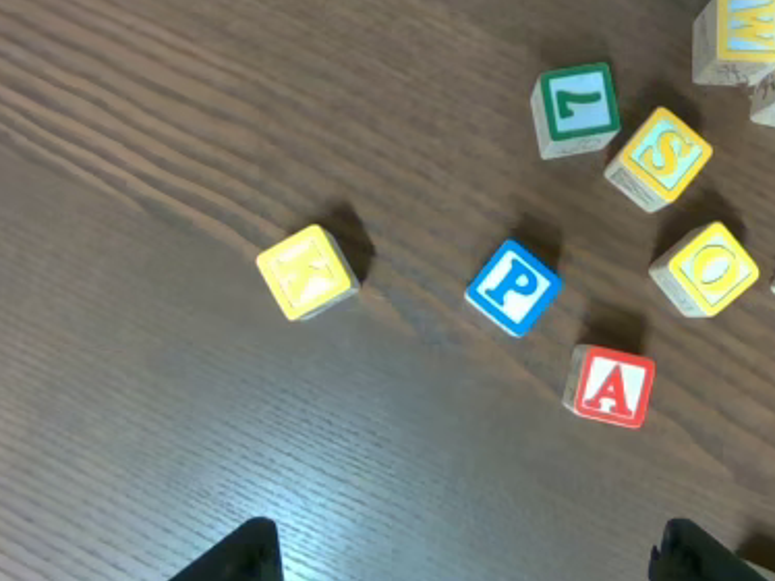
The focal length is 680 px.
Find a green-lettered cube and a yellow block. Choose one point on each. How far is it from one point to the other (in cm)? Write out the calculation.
Green-lettered cube: pixel (575, 111), depth ~ 27.8 cm
Yellow block: pixel (713, 268), depth ~ 27.9 cm
Offset across the image ~ 8.7 cm
Depth offset = 27.9 - 27.8 = 0.1 cm
Total distance = sqrt(offset across the image**2 + depth offset**2) = sqrt(8.7**2 + 0.1**2) = 8.7 cm
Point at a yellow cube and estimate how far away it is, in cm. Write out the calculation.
Location: (662, 156)
Edge pixels: (630, 138), (687, 186)
Apparent size = sqrt((687 - 630)**2 + (186 - 138)**2) = 75 px
Real size ~ 3.1 cm
Depth = focal length * real size / apparent size = 680 * 3.1 / 75 = 28.1 cm
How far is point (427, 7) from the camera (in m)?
0.308
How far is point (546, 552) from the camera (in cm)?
30.8
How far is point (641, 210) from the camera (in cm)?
30.9
